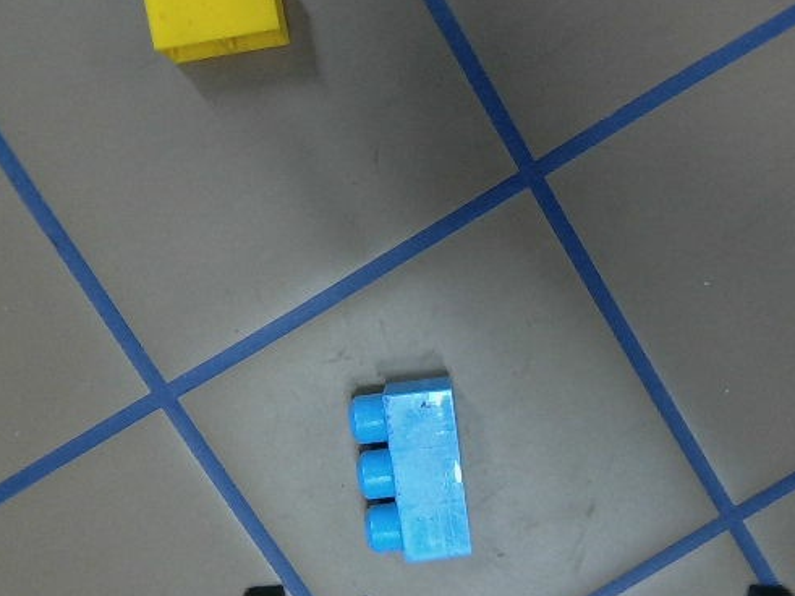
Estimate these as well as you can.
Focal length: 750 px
(1) Do you know how wide the light-blue block located at (416, 472) is?
Solution: Approximately 5.5 centimetres.
(2) How far away does the light-blue block located at (416, 472) sit from the point where this was shot?
Solution: Around 39.0 centimetres.
(3) What is the longest dimension of the light-blue block located at (416, 472)?
Solution: 9.6 centimetres end to end.
(4) How far is it from the light-blue block located at (416, 472) over to the yellow block located at (216, 7)?
Solution: The distance is about 24.8 centimetres.
